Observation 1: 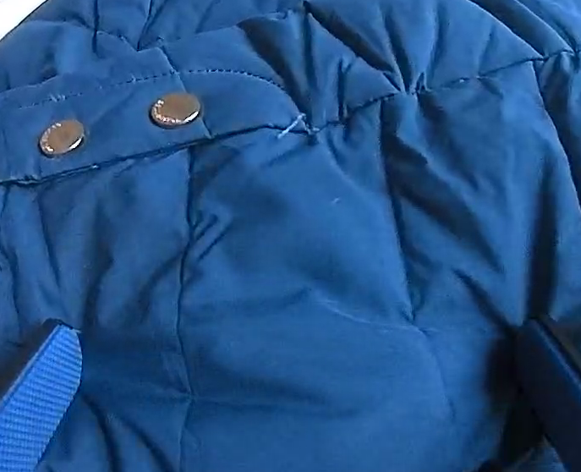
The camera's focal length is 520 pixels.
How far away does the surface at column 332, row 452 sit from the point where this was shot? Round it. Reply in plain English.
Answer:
I'd estimate 0.10 m.
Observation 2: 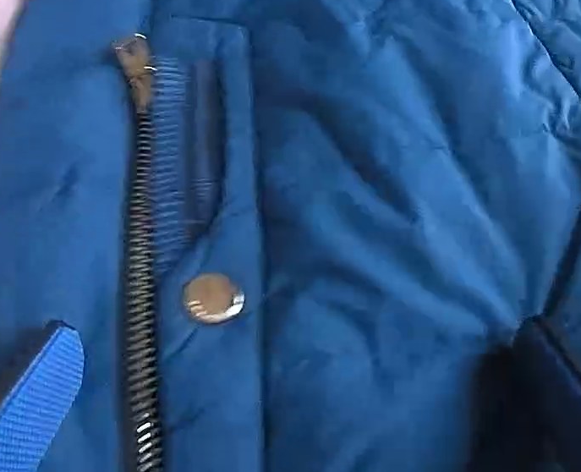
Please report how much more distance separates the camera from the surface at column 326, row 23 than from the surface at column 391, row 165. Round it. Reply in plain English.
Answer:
Depth difference is 0.03 m.
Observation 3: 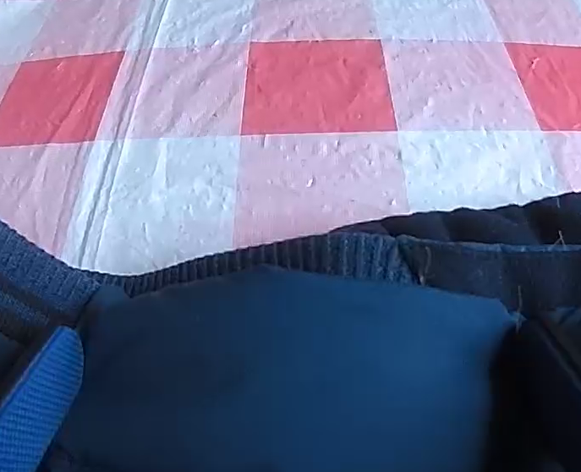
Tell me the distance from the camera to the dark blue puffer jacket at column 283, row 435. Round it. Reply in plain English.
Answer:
0.09 m or so.
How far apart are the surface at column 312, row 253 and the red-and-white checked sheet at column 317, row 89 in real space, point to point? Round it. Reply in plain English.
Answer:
About 0.10 m, straight-line.
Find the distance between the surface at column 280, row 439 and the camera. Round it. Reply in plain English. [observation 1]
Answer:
Maybe 0.10 m.
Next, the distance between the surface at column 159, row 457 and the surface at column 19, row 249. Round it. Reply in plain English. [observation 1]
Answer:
It's about 0.06 m.
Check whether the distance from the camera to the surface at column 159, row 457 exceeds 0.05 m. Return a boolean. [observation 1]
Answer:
True
